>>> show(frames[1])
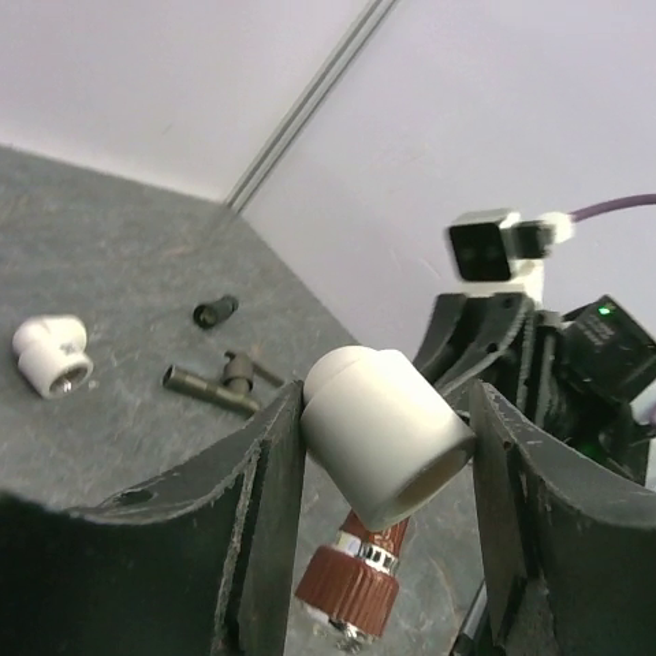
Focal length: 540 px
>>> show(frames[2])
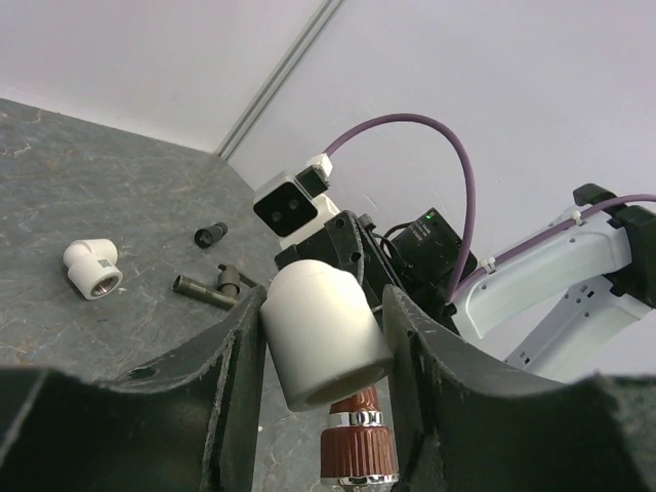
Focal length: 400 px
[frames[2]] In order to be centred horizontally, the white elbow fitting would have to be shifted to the right.
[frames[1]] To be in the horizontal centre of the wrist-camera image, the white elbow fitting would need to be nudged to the right.
